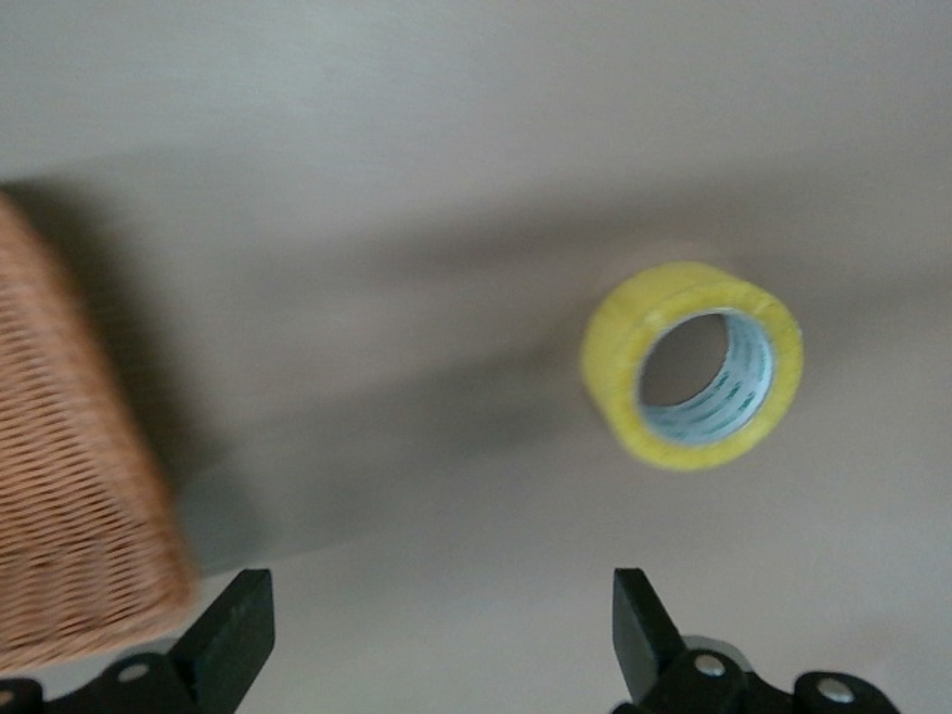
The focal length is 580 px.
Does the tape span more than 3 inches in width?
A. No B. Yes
B. Yes

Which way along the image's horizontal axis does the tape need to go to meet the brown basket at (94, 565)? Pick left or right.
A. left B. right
A. left

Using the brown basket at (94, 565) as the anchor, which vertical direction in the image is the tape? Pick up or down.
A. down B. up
B. up

